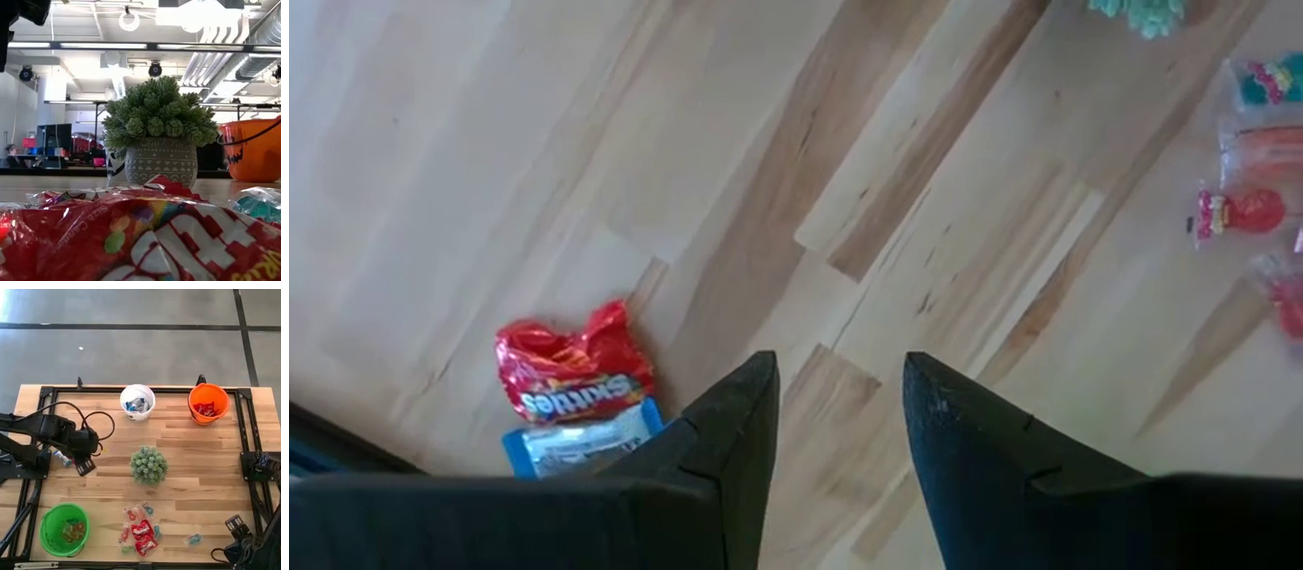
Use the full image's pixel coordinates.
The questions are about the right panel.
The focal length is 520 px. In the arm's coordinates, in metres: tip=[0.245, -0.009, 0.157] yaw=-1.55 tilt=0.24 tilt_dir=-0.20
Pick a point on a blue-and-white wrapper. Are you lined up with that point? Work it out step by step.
Blue-and-white wrapper: pixel (583, 448)
Going straight down, the gripper lands at: (802, 287)
Offset right in the picture ≈ -0.116 m
Offset up in the picture ≈ -0.081 m
Picture right, in the arm's axes = (cos(yaw), sin(yaw)) = (cos(-1.55), sin(-1.55)) = (0.021, -1.000)
Picture up, in the arm's axes = (-sin(yaw), cos(yaw)) = (1.000, 0.021)
Move = offset right · picture right + offset up · picture up = -0.116 · (0.021, -1.000) + (-0.081) · (1.000, 0.021) = (-0.083, 0.114) m
Target = tip + move = (0.245, -0.009) + (-0.083, 0.114) = (0.162, 0.105) m
Length of the move = √((-0.083)² + 0.114²) = 0.141 m
Lined up (within 0.02 m)? 0.141 ≥ 0.02, so no
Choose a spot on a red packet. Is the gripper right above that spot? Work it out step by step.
Red packet: pixel (576, 368)
Going straight down, the gripper lands at: (802, 287)
Offset right in the picture ≈ -0.115 m
Offset up in the picture ≈ -0.037 m
Picture right, in the arm's axes = (cos(yaw), sin(yaw)) = (cos(-1.55), sin(-1.55)) = (0.021, -1.000)
Picture up, in the arm's axes = (-sin(yaw), cos(yaw)) = (1.000, 0.021)
Move = offset right · picture right + offset up · picture up = -0.115 · (0.021, -1.000) + (-0.037) · (1.000, 0.021) = (-0.039, 0.114) m
Target = tip + move = (0.245, -0.009) + (-0.039, 0.114) = (0.206, 0.105) m
Length of the move = √((-0.039)² + 0.114²) = 0.120 m
Lined up (within 0.02 m)? 0.120 ≥ 0.02, so no
